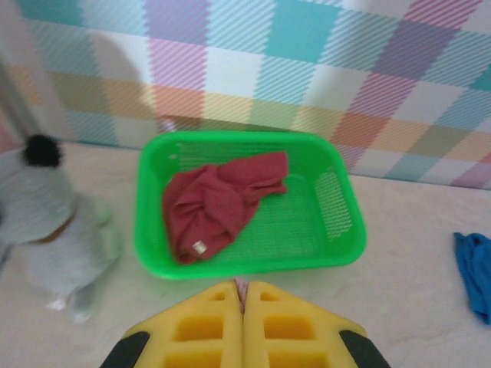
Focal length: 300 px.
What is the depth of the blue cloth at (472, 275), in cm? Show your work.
Real size ≈ 14.5 cm
Opposite edges: (472, 234), (472, 310)
Size in the image = 310 - 234 = 76 px
Distance from the camera = focal length * real size / size in the image = 300 * 14.5 / 76 = 57.2 cm
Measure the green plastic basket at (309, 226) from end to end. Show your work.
Real size ≈ 36.9 cm
Opposite edges: (137, 207), (354, 199)
Size in the image = sqrt((354 - 137)^2 + (207 - 199)^2) = 217 px
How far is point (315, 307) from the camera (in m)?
0.073
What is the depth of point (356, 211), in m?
0.522
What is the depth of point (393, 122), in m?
0.571
